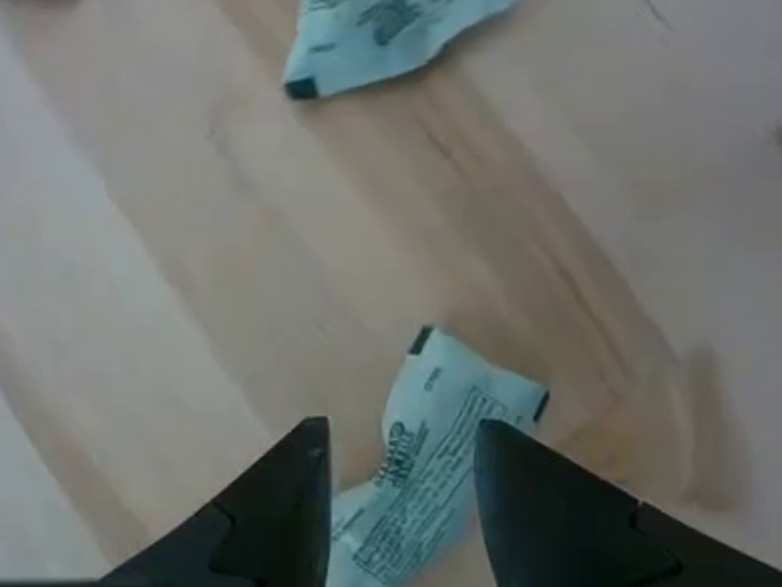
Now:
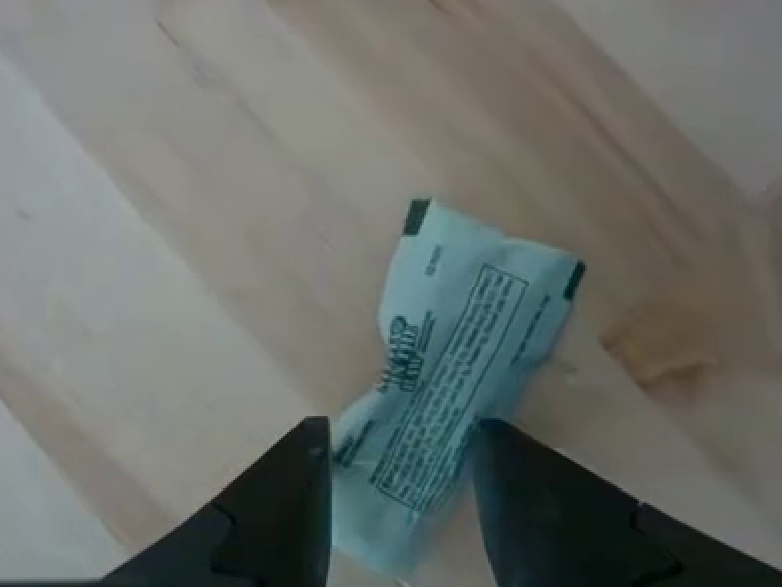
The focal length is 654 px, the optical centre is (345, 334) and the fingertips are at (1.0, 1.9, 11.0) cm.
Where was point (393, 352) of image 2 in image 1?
[390, 453]
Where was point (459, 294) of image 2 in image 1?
[450, 409]
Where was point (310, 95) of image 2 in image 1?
[336, 218]
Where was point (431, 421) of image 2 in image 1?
[412, 513]
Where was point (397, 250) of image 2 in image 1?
[402, 366]
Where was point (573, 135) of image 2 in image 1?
[551, 288]
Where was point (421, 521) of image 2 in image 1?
out of view
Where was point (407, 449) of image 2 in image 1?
[389, 534]
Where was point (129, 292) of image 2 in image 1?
[155, 362]
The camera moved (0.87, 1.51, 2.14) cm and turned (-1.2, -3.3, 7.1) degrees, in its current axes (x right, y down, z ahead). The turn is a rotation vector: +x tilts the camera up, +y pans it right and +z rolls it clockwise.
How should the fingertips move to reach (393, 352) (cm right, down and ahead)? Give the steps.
Match in image 1: (390, 453)
Lens distortion: small
Corrected for the turn = (390, 453) rotated by (1.2, 3.3, -7.1) degrees = (441, 431)
Shift in y = 431 - 352 = 79 px
Pixels from centre = 431 - 334 = 97 px
Depth = (focal length * move down - pixels from centre * move ahead) / shift = (654 * 1.51 - 97 * 2.14) / 79 = (987.54 - 207.58) / 79 = 779.96 / 79 = 9.9 cm
Right of the camera = (x - centre x) * depth / focal length = (393 - 345) * 9.9 / 654 = 0.7 cm
Down from the camera = (y - centre y) * depth / focal length = (352 - 334) * 9.9 / 654 = 0.3 cm
From the fingertips = (right, down, depth) - fingertips = (0.7, 0.3, 9.9) - (1.0, 1.9, 11.0) = (-0.3, -1.6, -1.1) cm
Between the fingers? no
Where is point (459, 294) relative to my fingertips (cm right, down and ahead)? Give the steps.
Match in image 1: (450, 409)
Lens distortion: small
Corrected for the turn = (450, 409) rotated by (1.2, 3.3, -7.1) degrees = (496, 380)
Shift in y = 380 - 294 = 86 px
Pixels from centre = 380 - 334 = 46 px
Depth = (focal length * move down - pixels from centre * move ahead) / shift = (654 * 1.51 - 46 * 2.14) / 86 = (987.54 - 98.44) / 86 = 889.1 / 86 = 10.3 cm
Right of the camera = (x - centre x) * depth / focal length = (459 - 345) * 10.3 / 654 = 1.8 cm
Down from the camera = (y - centre y) * depth / focal length = (294 - 334) * 10.3 / 654 = -0.6 cm
From the fingertips = (right, down, depth) - fingertips = (1.8, -0.6, 10.3) - (1.0, 1.9, 11.0) = (0.8, -2.5, -0.7) cm
Between the fingers? no
